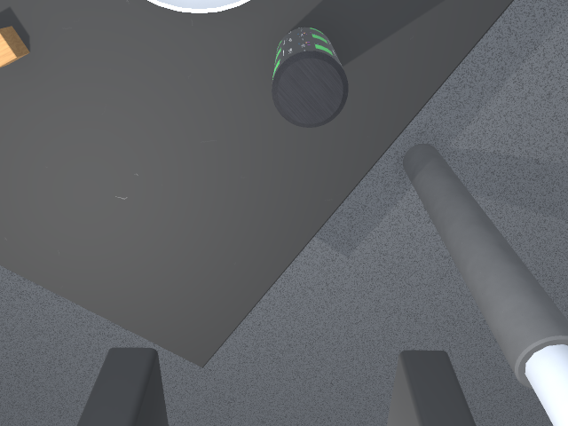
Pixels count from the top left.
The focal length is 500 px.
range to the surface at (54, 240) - 1.8 feet
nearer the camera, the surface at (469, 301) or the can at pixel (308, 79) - the can at pixel (308, 79)
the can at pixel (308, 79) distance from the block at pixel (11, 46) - 0.9 feet
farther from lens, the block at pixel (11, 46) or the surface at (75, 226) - the surface at (75, 226)
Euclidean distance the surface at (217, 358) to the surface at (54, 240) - 3.4 feet
